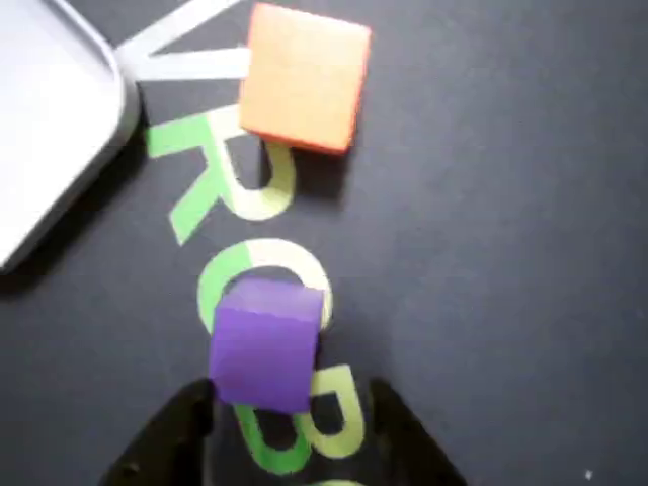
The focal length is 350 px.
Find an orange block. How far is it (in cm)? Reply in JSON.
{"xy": [302, 86], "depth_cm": 7.3}
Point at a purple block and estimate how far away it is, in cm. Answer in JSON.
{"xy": [266, 326], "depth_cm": 8.7}
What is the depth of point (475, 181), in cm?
10.1
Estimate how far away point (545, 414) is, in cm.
11.8
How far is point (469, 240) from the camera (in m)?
0.105
